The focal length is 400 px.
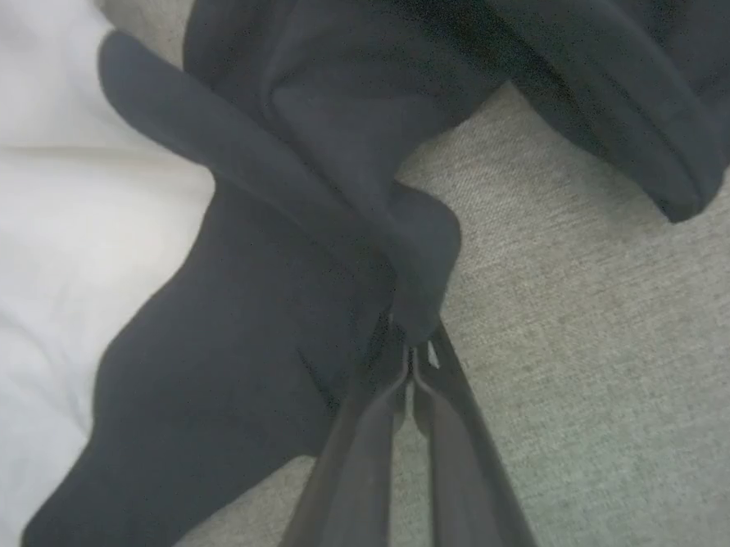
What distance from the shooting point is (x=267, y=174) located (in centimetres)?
11.0

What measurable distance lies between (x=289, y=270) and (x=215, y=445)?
0.193 ft

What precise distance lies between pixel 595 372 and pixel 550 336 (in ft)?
0.051

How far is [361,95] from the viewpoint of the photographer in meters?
0.112

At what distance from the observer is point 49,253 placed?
12.9 cm

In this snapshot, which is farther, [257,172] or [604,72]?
[257,172]

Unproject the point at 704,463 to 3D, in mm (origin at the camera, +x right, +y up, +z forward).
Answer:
(91, -52, 99)

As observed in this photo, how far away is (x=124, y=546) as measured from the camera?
13.0 centimetres

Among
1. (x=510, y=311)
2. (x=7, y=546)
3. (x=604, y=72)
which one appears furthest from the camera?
(x=7, y=546)

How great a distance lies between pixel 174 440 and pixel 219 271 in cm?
5.4

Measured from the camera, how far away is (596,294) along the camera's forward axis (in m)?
0.104

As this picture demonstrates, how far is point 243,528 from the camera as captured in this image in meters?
0.125

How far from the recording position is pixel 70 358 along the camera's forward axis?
12.8 cm

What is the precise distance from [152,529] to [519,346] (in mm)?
127

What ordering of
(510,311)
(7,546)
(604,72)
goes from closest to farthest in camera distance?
1. (604,72)
2. (510,311)
3. (7,546)

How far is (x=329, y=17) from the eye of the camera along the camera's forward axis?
0.352 feet

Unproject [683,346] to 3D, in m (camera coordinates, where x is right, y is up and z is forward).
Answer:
(0.085, -0.020, 0.100)

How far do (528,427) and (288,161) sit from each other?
9.7 cm

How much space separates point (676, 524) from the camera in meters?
0.102

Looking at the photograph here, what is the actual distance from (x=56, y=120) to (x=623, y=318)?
0.172 m

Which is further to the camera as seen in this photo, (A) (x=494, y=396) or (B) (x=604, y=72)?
(A) (x=494, y=396)

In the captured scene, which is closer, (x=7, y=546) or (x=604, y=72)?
(x=604, y=72)

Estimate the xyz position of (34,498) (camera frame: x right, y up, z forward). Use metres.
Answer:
(-0.107, -0.073, 0.132)
